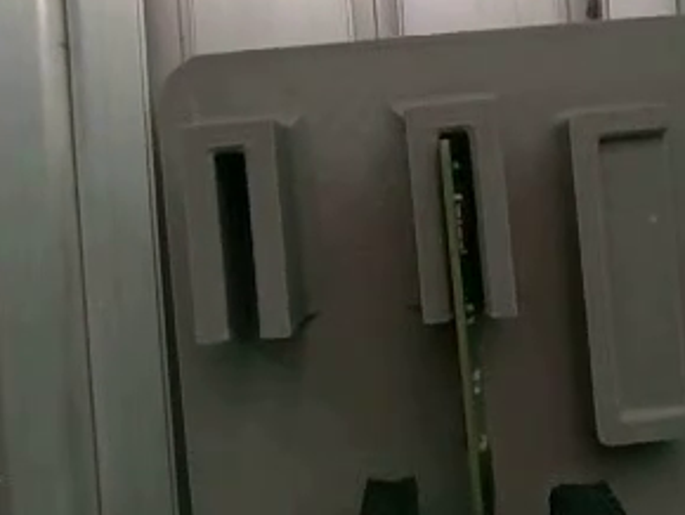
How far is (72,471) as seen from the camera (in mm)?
186

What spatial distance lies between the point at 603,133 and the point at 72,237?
0.10 metres

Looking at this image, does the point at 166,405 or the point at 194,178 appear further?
the point at 166,405

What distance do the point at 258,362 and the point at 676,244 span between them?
0.257 ft

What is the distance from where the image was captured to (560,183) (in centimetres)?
16.6

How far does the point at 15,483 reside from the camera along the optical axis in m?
0.19

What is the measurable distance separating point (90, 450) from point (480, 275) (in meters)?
0.08

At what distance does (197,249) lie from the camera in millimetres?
154

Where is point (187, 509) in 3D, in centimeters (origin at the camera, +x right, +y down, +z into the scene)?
(-2.9, 4.8, 18.8)

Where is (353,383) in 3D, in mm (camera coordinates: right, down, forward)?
(2, 23, 175)

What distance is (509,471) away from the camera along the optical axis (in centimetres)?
17.4

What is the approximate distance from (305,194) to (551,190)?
1.75 inches

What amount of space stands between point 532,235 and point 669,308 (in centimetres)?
2.7

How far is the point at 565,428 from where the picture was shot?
0.17 metres

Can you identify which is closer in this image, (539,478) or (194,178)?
(194,178)

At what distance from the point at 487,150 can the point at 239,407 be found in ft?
0.22

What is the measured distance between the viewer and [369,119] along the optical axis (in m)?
0.17

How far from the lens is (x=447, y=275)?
0.503ft

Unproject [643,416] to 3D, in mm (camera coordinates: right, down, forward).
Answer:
(52, 28, 162)

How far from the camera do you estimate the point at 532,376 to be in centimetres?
17.2
